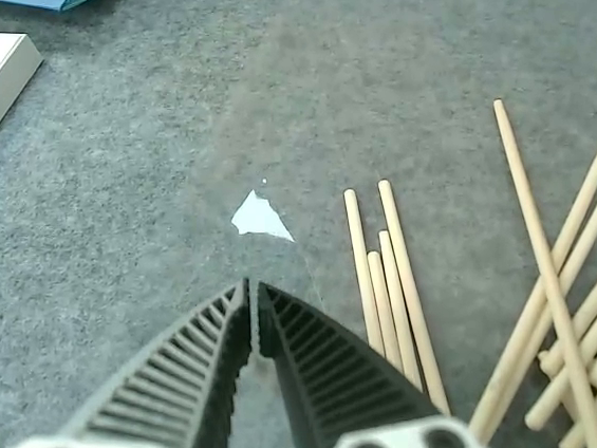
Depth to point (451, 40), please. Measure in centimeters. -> 28.7 centimeters
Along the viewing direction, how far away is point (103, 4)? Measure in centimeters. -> 37.1 centimeters
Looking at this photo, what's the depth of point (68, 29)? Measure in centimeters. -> 36.1 centimeters
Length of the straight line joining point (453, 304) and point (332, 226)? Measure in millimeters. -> 66 millimeters
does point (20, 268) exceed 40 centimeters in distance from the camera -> no
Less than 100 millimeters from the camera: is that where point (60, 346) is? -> no
